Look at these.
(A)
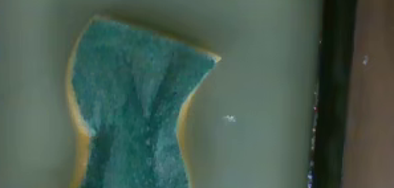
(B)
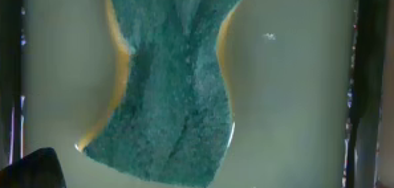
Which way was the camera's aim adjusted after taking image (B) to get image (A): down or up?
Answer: Up.
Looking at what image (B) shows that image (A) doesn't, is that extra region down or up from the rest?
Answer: Down.
